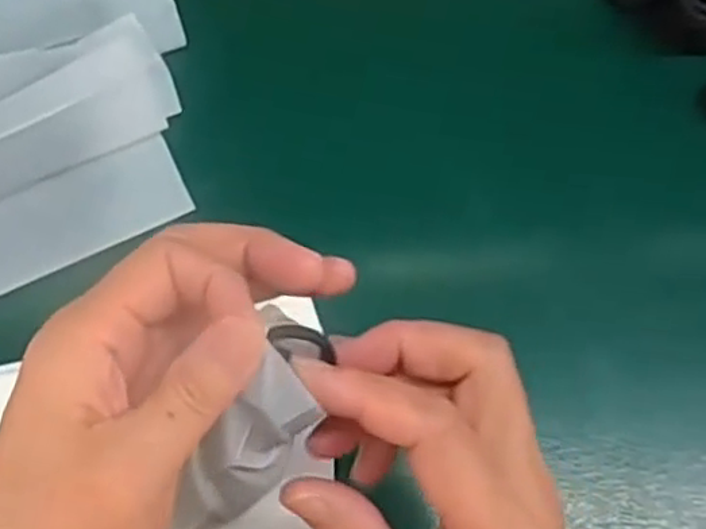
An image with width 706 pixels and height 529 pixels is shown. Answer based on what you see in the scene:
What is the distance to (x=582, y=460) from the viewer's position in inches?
15.06

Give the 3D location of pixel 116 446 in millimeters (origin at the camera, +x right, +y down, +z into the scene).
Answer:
(-63, 48, 217)

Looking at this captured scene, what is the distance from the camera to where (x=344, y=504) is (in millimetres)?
245

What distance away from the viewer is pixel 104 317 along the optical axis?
9.04 inches

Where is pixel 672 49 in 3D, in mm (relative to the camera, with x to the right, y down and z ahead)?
(169, -116, 467)

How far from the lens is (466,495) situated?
237 millimetres

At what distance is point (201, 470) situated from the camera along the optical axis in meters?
0.28

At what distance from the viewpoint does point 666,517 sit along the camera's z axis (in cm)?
37.5

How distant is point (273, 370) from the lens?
241mm

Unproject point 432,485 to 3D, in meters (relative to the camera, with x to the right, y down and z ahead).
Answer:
(0.021, 0.061, 0.238)

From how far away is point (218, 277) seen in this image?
24.4cm

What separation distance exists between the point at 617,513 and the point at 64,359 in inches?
10.05

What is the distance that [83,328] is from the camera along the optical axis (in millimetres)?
228
